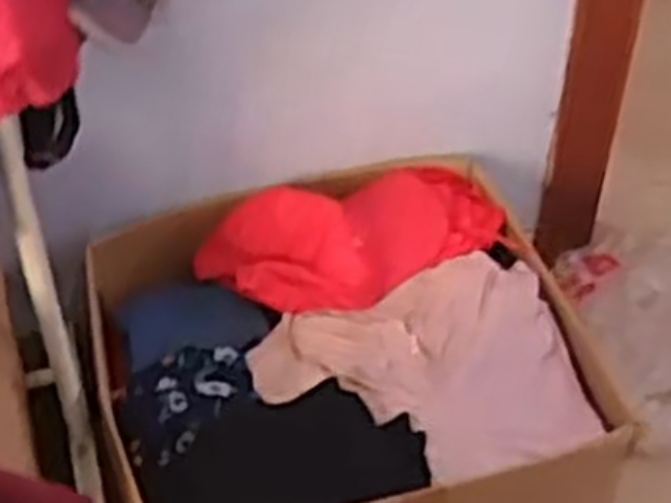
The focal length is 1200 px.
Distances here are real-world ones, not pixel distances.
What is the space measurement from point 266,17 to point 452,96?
9.96 inches

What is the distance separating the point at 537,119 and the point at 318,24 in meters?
0.311

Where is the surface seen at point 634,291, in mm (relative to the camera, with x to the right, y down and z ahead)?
(358, 49, 1468)

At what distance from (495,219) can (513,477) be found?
0.326 meters

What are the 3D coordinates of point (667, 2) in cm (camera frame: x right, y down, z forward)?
(54.6, -41.2, 204.3)

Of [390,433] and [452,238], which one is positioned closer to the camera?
[390,433]

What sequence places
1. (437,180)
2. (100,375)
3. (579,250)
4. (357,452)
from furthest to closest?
(579,250) > (437,180) > (100,375) > (357,452)

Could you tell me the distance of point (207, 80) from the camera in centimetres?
130.5

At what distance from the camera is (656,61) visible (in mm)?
2011

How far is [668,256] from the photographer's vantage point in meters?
1.476

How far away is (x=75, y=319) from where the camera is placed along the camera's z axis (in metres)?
1.305

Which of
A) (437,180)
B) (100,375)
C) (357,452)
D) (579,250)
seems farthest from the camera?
(579,250)

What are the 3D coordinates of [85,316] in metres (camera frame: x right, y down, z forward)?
(-0.274, 0.071, 1.294)

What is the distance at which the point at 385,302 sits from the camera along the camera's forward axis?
1258 millimetres

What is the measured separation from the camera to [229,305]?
51.34 inches

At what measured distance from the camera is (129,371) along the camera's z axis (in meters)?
1.262

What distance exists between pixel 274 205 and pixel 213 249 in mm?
83

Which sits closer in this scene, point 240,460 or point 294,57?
point 240,460

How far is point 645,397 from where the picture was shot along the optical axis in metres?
1.436

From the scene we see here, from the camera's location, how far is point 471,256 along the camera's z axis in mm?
1296

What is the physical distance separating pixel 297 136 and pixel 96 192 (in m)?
0.240

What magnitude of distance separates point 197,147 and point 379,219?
225 mm

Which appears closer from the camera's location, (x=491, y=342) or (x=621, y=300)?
(x=491, y=342)
